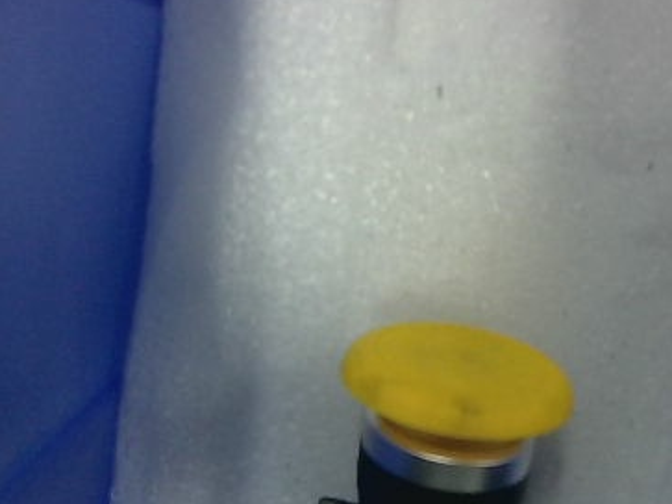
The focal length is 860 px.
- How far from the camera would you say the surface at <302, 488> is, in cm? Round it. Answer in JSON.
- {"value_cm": 17}
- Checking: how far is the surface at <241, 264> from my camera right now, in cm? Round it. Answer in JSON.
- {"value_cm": 16}
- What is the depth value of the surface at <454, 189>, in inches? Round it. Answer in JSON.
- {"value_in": 6}
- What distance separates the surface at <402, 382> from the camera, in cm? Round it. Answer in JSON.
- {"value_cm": 14}
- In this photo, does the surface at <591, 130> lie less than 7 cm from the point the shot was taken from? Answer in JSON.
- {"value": false}
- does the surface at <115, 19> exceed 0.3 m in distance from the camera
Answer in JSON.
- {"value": false}
